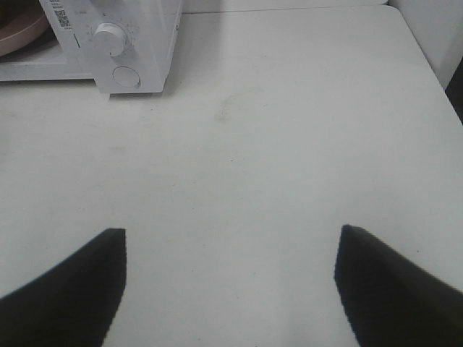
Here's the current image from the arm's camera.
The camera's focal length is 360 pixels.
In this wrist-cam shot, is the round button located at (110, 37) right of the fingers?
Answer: No.
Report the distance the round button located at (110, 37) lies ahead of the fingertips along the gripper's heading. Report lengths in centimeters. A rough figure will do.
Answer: Approximately 36cm.
